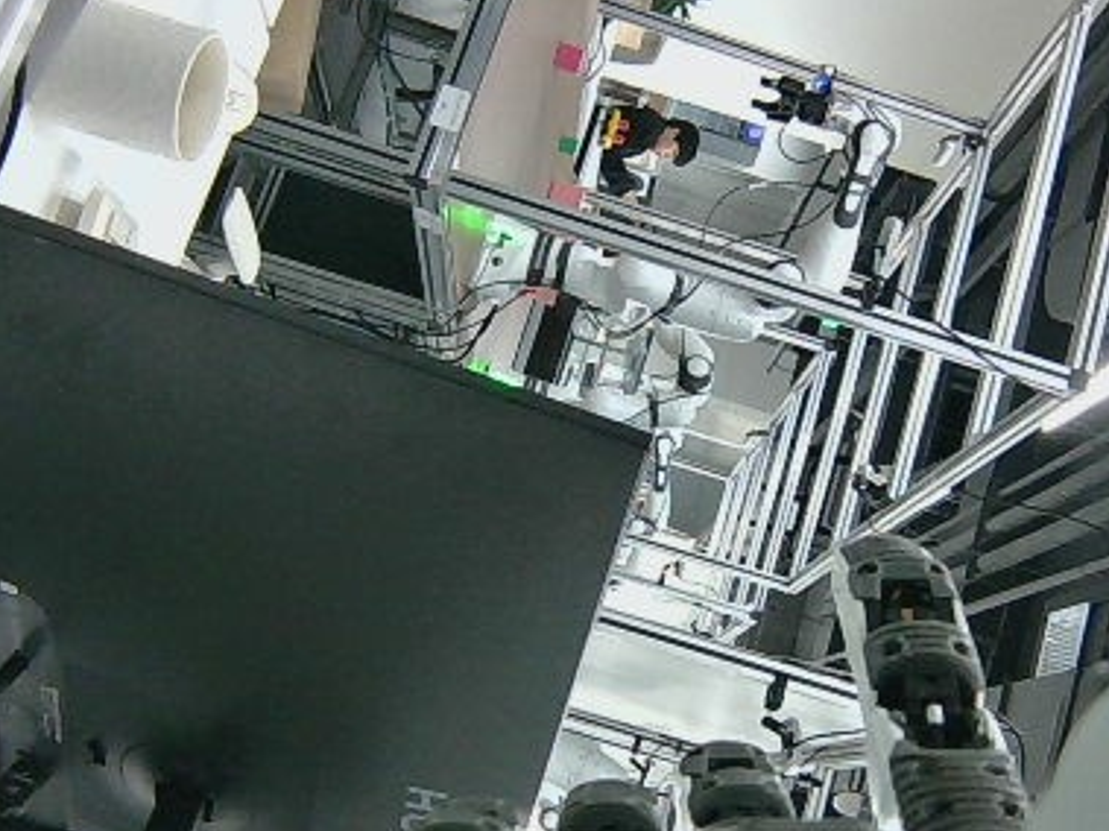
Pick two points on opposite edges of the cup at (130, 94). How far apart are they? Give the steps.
Physical size ≈ 7.8 cm
Endpoints: (116, 139), (155, 16)
Apparent size = √((155 - 116)² + (139 - 16)²) = 129 px
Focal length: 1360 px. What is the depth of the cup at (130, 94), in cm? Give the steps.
Distance = focal length · physical size / apparent size = 1360 · 7.8 / 129 = 82.2 cm
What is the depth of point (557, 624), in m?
0.536
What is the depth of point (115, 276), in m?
0.483
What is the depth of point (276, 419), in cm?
50.2
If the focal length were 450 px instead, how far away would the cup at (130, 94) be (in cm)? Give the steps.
Distance = focal length · physical size / apparent size = 450 · 7.8 / 129 = 27.2 cm
